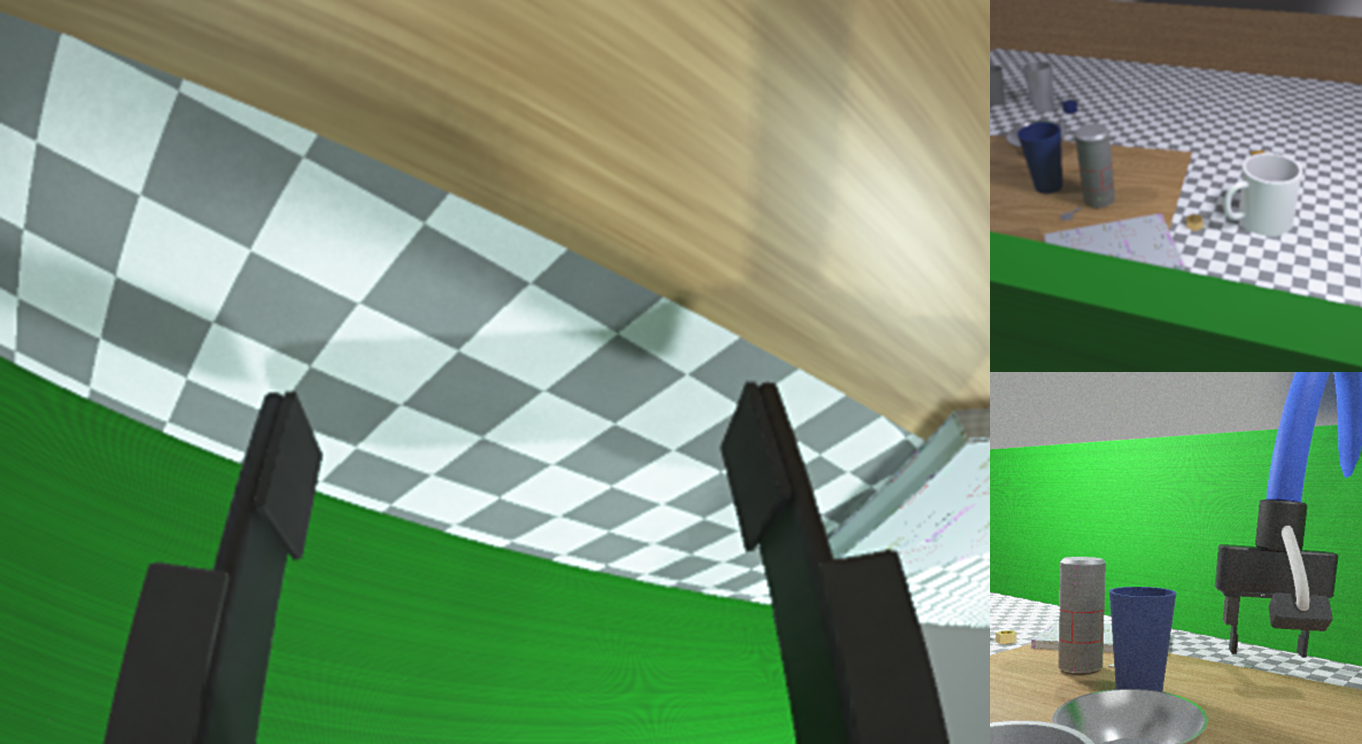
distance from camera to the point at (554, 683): 0.466m
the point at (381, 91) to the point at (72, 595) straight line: 0.353m
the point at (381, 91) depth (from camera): 0.078m
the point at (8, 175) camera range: 0.083m
